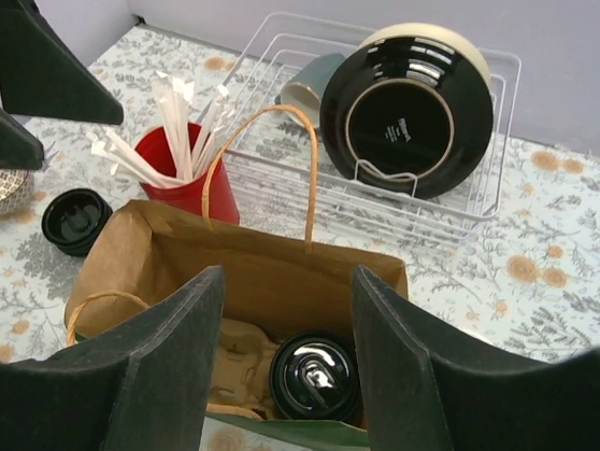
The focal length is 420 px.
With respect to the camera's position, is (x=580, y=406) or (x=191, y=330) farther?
(x=191, y=330)

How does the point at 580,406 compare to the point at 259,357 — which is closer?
the point at 580,406

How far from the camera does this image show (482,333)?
1.720ft

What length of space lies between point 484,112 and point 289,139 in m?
0.309

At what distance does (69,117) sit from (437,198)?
504 millimetres

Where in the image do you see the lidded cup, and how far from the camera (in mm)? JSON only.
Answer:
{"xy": [316, 377], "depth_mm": 390}

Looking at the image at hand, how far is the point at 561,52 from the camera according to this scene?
1.913 feet

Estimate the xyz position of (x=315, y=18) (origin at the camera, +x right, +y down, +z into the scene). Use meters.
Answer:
(0.026, -0.353, 0.717)

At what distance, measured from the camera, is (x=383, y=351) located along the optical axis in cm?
10.0

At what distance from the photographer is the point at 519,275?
22.14 inches

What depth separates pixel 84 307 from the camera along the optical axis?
272 millimetres

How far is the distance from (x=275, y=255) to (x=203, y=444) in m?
0.278

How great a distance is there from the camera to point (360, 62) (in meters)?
0.527

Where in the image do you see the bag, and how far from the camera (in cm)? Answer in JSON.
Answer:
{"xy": [268, 271], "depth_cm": 36.1}

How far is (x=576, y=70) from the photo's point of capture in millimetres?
592

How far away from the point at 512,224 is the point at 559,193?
97 millimetres

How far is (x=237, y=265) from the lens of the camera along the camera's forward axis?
0.366 m

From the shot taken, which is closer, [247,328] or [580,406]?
[580,406]

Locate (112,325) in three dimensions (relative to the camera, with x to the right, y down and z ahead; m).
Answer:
(-0.138, 0.074, 0.306)
